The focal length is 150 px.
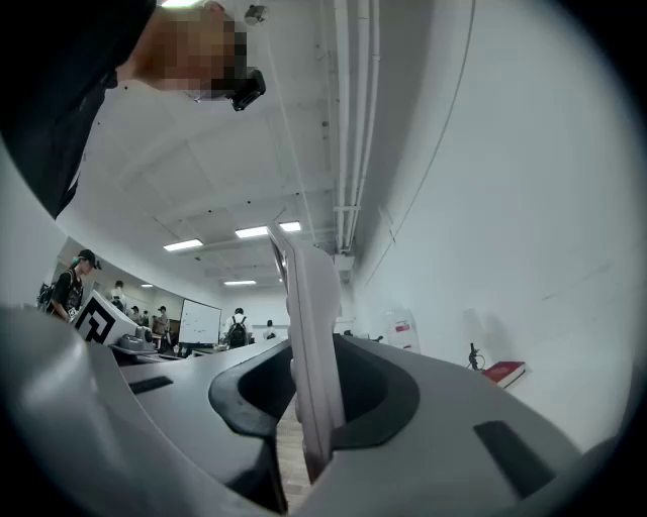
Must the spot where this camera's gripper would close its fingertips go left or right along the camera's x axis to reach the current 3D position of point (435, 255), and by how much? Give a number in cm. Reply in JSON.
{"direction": "right", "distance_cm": 92.1}

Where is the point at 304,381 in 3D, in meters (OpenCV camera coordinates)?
(-0.009, 0.061, 0.063)

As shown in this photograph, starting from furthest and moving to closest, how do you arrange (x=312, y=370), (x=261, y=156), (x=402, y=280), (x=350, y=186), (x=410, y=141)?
(x=261, y=156) → (x=350, y=186) → (x=402, y=280) → (x=410, y=141) → (x=312, y=370)

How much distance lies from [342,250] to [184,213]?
389.6cm

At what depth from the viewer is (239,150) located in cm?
215.2

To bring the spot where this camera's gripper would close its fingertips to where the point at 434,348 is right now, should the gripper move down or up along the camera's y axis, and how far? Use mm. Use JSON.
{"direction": "down", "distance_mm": 742}

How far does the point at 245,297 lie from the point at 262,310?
3.069 feet

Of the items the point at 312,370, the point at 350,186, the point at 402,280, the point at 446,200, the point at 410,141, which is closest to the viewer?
the point at 312,370

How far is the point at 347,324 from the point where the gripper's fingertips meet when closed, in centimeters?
586.4

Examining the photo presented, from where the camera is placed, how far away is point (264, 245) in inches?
160.75

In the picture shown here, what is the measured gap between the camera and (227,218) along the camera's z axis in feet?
10.732

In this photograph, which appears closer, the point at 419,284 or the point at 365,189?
the point at 419,284

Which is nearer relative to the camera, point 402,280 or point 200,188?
point 402,280

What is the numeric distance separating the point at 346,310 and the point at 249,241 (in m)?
4.115

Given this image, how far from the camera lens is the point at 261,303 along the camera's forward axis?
5.313 m

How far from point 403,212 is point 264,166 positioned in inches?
96.33

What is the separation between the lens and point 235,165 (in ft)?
7.702

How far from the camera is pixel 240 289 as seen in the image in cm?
563.5

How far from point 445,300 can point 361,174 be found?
1579 mm

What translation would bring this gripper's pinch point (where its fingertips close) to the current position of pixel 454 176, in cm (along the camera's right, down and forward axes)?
(86.9, -58.5, 63.4)

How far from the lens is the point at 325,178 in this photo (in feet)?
8.745

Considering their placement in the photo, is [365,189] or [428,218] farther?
[365,189]

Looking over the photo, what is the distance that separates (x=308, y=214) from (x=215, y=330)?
138.43 inches

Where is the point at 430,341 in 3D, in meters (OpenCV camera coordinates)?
(0.974, 0.761, 1.108)

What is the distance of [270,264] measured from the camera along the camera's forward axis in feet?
16.252

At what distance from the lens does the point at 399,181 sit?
1488mm

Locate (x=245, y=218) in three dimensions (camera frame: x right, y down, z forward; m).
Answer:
(-1.797, -0.914, 3.296)
